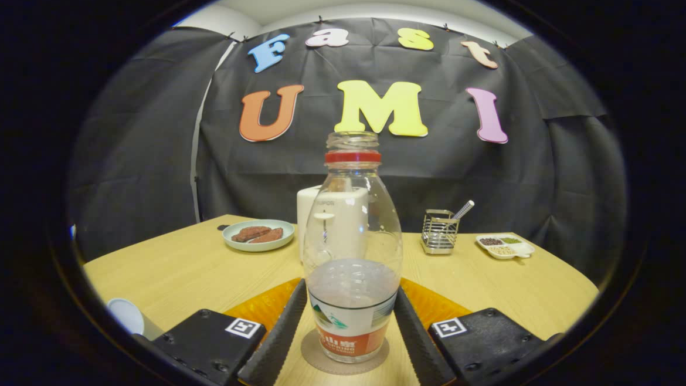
[request] The wooden table near (201, 268) vs the utensil near (440, 230): is the first one farther from the camera? Return a boolean.
[reply] False
[request] If I'm looking through this camera, how far away is the small divided dish near (504, 245)? Give it in m. Reply in plain English.
[reply] The depth is 0.366 m.
[request] How far from the wooden table near (201, 268) is the small divided dish near (504, 245)? Give it in m. Reply in plain English.
[reply] About 0.743 m, straight-line.
